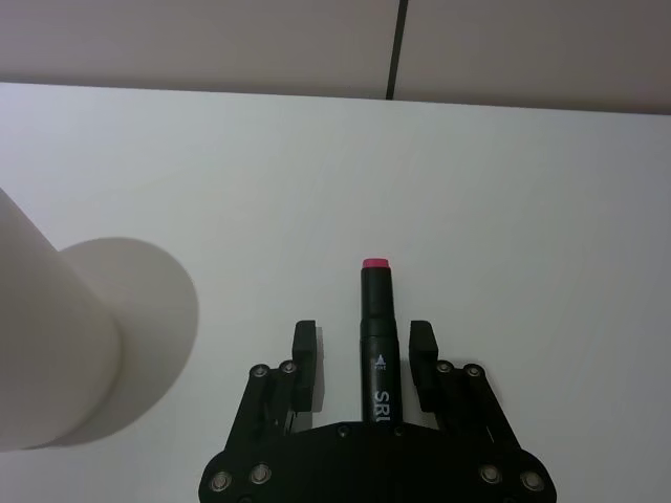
From where the picture was taken, the marker seen at (377, 315) is about 6.4 in away.
From where the picture was taken, the surface at (509, 168) is about 8.6 in away.
From where the picture was taken, the surface at (237, 223) is about 7.9 in away.
From where the picture was taken, the surface at (622, 237) is about 7.9 in away.
From where the picture was taken, the surface at (142, 308) is about 7.0 in away.
From where the picture was taken, the surface at (493, 449) is about 4.4 in away.
In terms of distance to the camera, between the surface at (475, 487) and the surface at (302, 241) the larger belongs to the surface at (302, 241).
